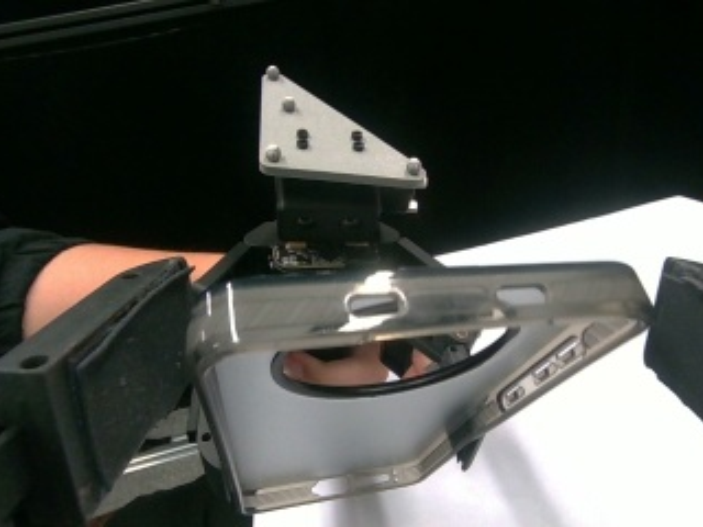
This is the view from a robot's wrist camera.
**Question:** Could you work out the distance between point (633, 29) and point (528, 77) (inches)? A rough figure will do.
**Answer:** My estimate is 12 in.

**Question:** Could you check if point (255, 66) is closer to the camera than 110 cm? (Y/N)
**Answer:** Y.

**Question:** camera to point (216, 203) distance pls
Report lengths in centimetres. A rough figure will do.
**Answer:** Estimated at 96 cm.

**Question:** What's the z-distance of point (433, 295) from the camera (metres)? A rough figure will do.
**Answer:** That's 0.07 m.

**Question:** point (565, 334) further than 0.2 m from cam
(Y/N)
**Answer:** N.

